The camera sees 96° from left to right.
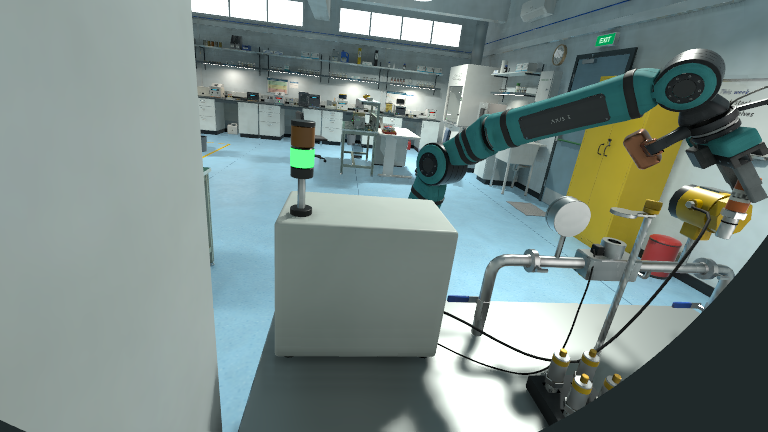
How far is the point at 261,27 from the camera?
8148mm

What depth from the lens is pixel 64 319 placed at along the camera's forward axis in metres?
0.215

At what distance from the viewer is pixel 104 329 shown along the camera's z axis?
254 mm

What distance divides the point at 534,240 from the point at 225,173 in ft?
14.303

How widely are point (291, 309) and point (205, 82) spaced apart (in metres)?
9.533

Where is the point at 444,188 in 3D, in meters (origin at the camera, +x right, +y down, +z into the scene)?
(0.182, -0.083, 1.038)

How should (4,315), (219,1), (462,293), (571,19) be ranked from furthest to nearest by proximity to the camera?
(219,1) → (571,19) → (462,293) → (4,315)

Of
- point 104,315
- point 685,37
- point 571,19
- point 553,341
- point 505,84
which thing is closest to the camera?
point 104,315

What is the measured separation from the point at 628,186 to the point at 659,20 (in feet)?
6.134

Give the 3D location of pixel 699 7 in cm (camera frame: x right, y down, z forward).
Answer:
(293.1, -193.7, 320.6)

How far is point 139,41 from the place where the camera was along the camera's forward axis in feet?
0.904

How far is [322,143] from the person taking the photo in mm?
8667

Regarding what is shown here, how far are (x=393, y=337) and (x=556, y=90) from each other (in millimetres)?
5751

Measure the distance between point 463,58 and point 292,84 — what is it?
4.438 m

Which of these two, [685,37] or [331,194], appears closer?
[331,194]

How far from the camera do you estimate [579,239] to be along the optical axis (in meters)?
4.027

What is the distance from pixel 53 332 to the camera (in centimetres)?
20.7

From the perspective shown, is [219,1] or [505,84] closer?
[505,84]

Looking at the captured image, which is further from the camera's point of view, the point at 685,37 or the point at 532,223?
the point at 532,223

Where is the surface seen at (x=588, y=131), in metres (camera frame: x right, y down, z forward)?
(2.356, -0.973, 3.975)

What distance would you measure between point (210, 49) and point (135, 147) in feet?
31.861

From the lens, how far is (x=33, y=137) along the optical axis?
0.608ft

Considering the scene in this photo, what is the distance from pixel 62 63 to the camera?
0.661 ft
